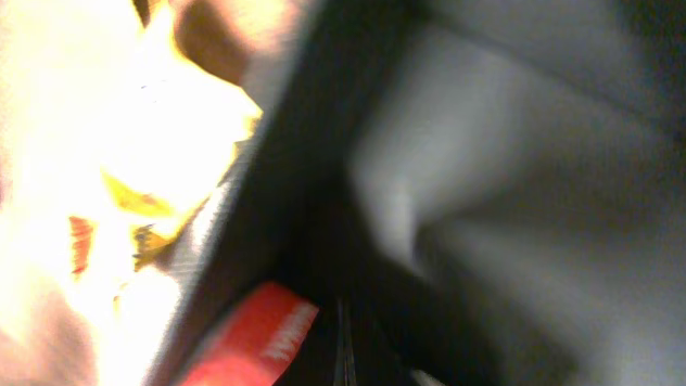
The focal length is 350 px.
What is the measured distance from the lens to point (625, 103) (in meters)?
0.10

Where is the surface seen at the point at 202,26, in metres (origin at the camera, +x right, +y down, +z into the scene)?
(-0.054, -0.065, 0.135)

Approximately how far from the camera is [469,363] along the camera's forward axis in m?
0.13

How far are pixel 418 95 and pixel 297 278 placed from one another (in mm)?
81

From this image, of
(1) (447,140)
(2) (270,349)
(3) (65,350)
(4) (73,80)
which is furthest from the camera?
(3) (65,350)

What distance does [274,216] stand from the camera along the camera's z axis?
10.1 centimetres

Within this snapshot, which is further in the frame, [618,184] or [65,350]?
[65,350]

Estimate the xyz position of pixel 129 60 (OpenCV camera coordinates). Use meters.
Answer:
(-0.089, -0.056, 0.146)

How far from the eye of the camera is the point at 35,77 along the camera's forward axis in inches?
6.28

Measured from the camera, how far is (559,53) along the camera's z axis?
106 millimetres

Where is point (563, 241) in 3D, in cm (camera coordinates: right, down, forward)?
(7.3, 1.6, 11.6)

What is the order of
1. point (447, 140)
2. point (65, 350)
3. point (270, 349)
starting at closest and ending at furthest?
point (270, 349) < point (447, 140) < point (65, 350)

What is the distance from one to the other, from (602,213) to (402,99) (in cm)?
7.4

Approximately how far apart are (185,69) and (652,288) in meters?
0.17

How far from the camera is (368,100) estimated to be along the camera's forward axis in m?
0.12

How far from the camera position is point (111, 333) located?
0.18 metres

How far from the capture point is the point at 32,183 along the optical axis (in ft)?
0.56

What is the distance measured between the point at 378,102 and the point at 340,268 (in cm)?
6.3

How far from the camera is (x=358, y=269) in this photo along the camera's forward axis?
13.4 centimetres

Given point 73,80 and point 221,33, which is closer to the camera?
point 221,33

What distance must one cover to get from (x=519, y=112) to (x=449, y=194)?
34 millimetres

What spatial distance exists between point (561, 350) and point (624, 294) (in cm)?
2.8

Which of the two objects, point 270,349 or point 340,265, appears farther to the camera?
point 340,265
